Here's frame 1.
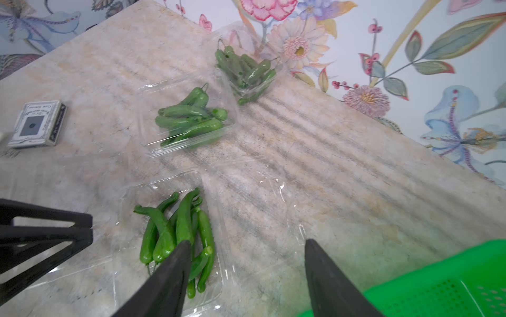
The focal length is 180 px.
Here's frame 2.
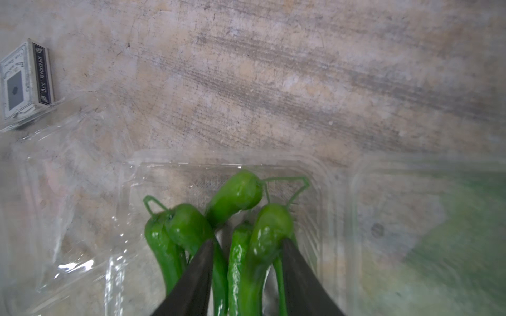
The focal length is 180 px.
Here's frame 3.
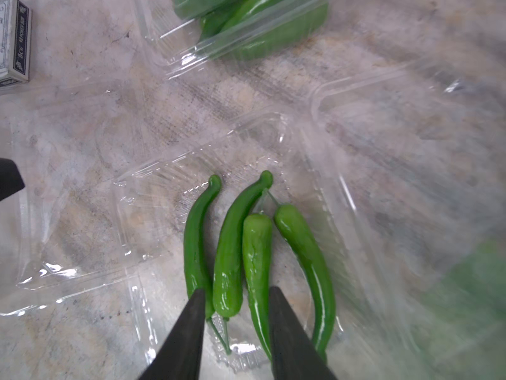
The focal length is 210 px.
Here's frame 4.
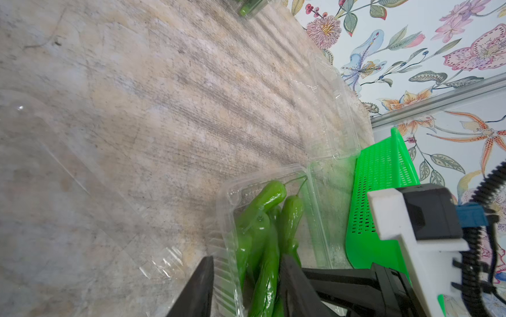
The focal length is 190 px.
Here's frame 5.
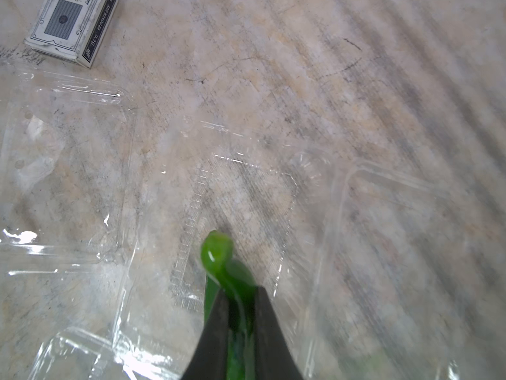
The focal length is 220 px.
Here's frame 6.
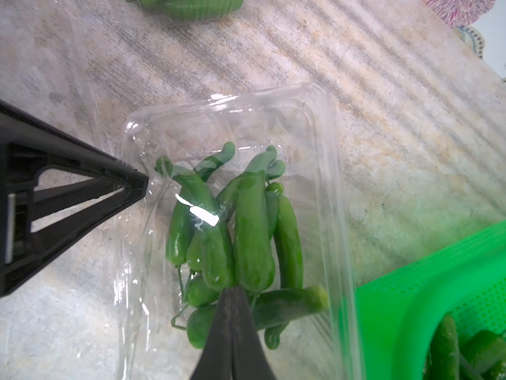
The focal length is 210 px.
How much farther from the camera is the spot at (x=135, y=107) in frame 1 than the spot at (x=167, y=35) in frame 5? 14.6cm
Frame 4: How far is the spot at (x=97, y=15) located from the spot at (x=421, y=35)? 64.5cm
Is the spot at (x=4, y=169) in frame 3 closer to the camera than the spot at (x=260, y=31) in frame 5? yes
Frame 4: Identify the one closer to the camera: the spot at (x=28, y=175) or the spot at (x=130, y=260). the spot at (x=28, y=175)
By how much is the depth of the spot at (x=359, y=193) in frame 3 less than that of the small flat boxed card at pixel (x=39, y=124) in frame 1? 15.0cm
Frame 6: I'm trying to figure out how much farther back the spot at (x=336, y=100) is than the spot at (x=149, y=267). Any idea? 9.7cm
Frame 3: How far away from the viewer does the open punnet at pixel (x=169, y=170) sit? 18.9cm
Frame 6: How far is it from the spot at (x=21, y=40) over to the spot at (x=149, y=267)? 20.6cm
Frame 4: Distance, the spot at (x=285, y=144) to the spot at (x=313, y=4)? 32.0cm
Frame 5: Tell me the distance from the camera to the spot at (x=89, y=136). 21.8cm
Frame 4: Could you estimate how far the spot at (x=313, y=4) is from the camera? 41.9cm
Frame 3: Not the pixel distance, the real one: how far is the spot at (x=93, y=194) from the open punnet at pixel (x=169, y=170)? 8.0cm
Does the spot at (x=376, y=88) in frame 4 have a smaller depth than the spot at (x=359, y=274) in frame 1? no
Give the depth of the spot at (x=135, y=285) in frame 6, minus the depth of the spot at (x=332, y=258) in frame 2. 3.5cm
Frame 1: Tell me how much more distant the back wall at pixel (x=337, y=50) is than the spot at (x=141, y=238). 6.9cm
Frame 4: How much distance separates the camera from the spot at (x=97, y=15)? 15.5cm
